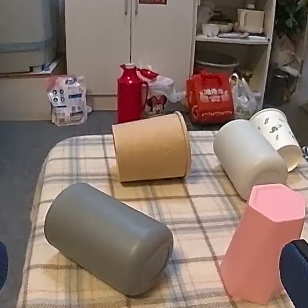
[request] Grasp planning: width of the brown paper cup @ [151, 146]? Tell me briefly.
[reply] Just about 9.1 cm.
